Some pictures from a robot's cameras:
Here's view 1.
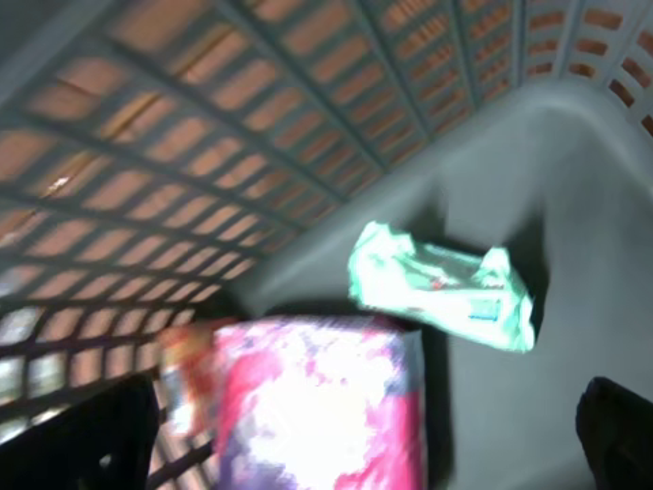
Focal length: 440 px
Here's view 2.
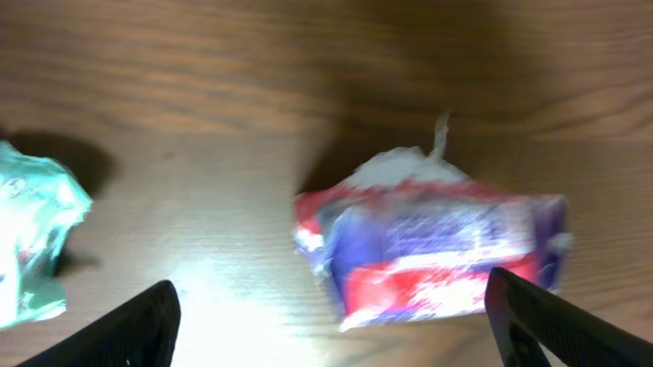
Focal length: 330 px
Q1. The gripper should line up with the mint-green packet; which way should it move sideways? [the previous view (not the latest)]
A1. right

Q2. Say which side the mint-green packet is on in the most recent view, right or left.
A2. left

